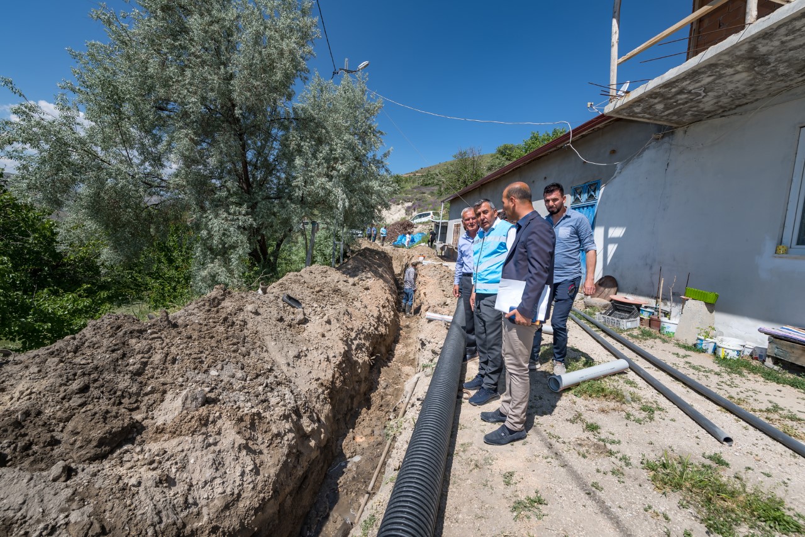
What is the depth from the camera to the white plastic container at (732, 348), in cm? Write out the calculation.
Edge pixels: (716, 347), (744, 347)
Actual size across the line of sight ~ 38.9 cm
Apparent size = 744 - 716 = 28 px
Focal length ~ 320 px
Depth = focal length * actual size / apparent size = 320 * 38.9 / 28 = 444.6 cm
